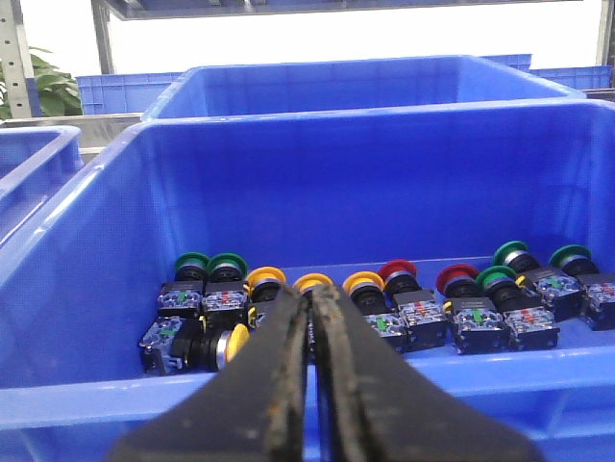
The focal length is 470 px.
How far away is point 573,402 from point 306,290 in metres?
0.23

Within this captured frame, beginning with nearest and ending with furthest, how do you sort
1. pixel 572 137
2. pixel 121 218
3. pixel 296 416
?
pixel 296 416, pixel 121 218, pixel 572 137

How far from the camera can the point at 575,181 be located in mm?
454

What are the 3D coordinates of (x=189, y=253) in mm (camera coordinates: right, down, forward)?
(-111, 39, 444)

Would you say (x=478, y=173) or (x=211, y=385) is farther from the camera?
(x=478, y=173)

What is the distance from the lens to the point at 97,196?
30.1cm

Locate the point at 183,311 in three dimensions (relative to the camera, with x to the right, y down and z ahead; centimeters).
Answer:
(-10.1, 8.0, 38.3)

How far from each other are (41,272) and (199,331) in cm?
15.4

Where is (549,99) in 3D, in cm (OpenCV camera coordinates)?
(22.2, -10.3, 44.0)

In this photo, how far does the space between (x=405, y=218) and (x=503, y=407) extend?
292 mm

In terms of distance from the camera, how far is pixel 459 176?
0.45 m

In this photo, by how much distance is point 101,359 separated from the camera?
0.29m

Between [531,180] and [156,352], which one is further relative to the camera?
[531,180]

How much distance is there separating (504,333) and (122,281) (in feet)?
0.93

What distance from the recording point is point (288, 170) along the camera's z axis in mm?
435

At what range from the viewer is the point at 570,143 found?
1.453 ft

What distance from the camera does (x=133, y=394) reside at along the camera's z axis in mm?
150

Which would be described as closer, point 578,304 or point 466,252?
point 578,304

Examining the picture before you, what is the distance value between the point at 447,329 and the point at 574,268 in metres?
0.14

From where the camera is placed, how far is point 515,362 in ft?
0.54

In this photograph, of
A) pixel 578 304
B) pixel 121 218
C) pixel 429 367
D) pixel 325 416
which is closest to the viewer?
pixel 325 416

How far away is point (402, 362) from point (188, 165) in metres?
0.38

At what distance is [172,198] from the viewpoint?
436 mm
